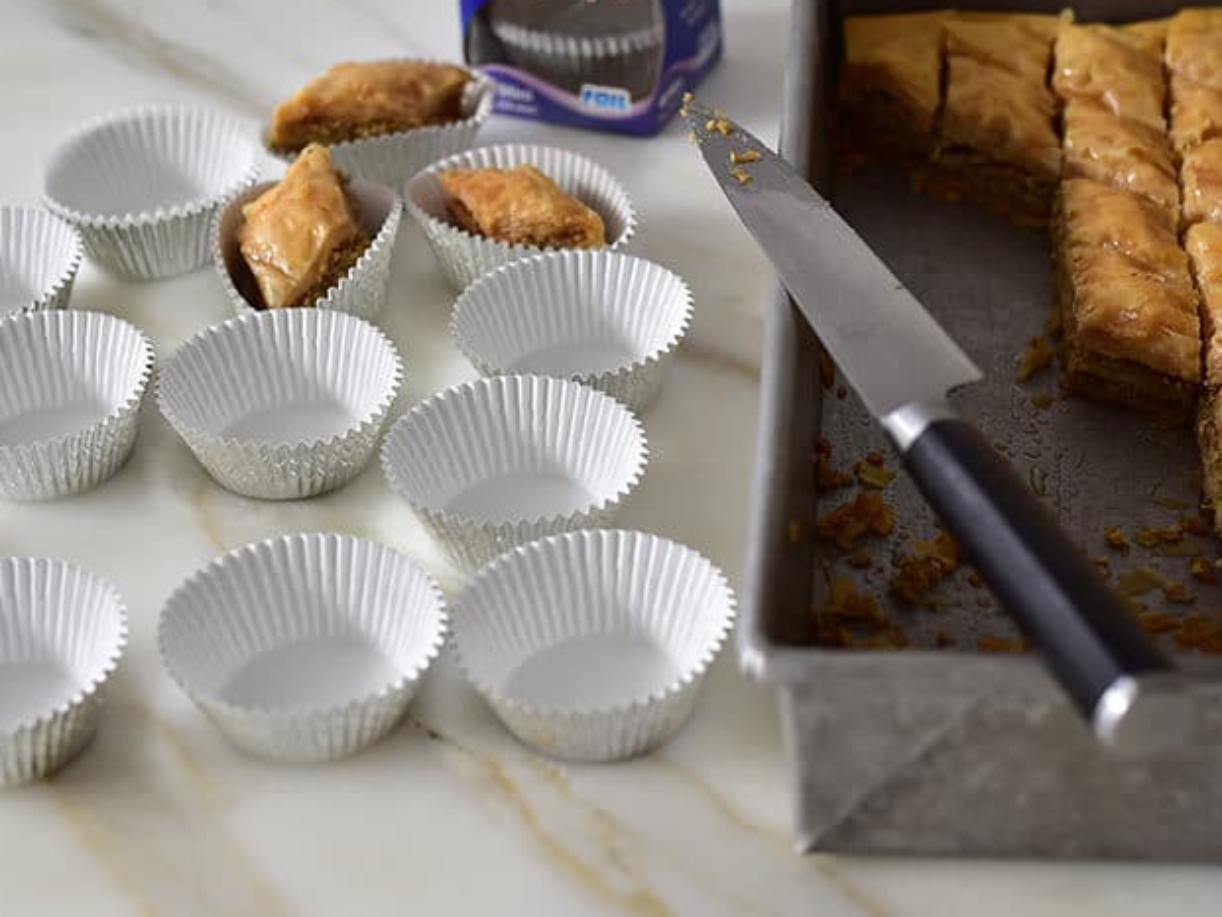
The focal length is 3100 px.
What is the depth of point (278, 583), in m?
0.545
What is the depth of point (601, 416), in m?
0.577
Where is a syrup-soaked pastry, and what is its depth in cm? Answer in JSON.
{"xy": [520, 207], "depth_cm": 62.9}
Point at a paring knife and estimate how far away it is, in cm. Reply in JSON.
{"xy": [931, 427], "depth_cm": 50.7}
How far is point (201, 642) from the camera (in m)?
0.535
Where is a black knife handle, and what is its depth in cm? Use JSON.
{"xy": [1032, 567], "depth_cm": 47.6}
